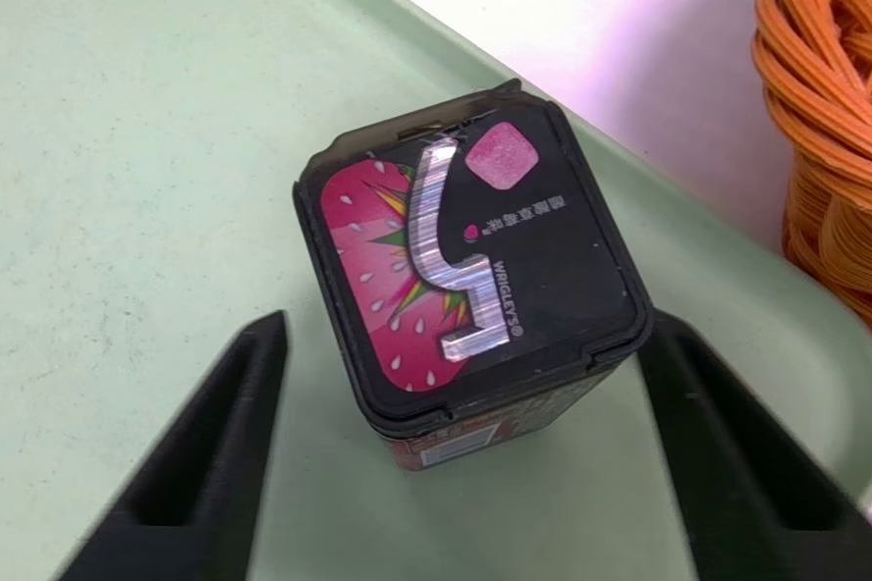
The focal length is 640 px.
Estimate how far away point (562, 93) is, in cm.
18.8
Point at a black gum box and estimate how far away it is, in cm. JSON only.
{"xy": [484, 292], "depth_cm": 8.6}
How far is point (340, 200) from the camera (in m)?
0.090
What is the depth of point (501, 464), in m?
0.160
